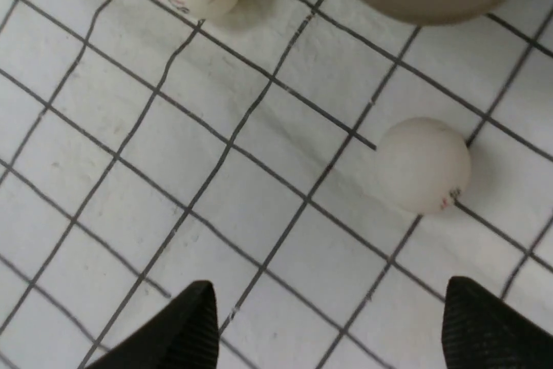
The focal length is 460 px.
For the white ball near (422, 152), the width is 3.9 cm.
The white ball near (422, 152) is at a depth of 19.5 cm.
